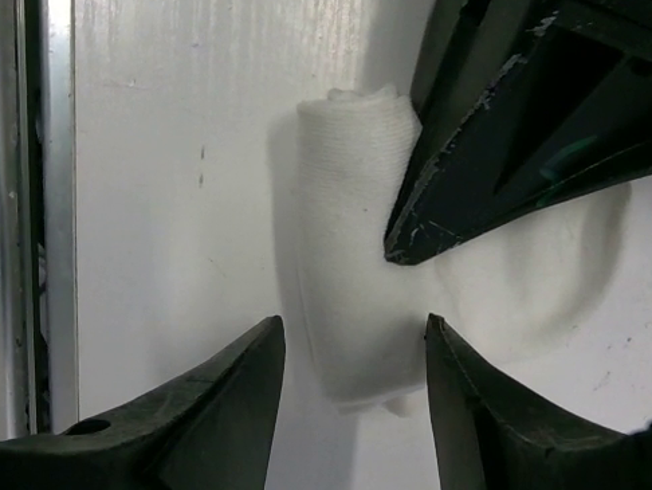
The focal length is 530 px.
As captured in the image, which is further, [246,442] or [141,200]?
[141,200]

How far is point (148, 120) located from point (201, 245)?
3.8cm

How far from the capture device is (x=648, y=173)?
0.426ft

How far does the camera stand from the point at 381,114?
0.462 ft

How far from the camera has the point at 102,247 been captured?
15.6cm

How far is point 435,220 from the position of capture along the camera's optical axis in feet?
0.47

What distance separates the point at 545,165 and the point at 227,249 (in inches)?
3.71

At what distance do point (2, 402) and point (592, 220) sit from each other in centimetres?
20.3

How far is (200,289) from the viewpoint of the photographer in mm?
164

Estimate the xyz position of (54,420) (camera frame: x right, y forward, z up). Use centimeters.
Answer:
(-8.2, 16.4, -5.3)

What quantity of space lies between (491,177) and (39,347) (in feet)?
0.45

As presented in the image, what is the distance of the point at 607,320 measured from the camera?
0.20 m

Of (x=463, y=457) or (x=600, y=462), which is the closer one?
(x=600, y=462)

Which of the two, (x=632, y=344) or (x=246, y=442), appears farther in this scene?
(x=632, y=344)

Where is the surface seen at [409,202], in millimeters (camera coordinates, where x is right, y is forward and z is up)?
(23, 141, 11)

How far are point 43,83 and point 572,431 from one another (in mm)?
148

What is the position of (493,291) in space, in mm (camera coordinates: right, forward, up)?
(59, 183, -17)

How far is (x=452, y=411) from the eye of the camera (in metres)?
0.10

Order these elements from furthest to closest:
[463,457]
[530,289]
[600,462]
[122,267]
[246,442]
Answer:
[530,289] → [122,267] → [246,442] → [463,457] → [600,462]

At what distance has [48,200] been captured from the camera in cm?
15.1

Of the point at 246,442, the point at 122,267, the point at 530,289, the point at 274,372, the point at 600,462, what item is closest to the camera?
the point at 600,462

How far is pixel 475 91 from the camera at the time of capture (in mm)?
116

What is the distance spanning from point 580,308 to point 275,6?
0.15 m
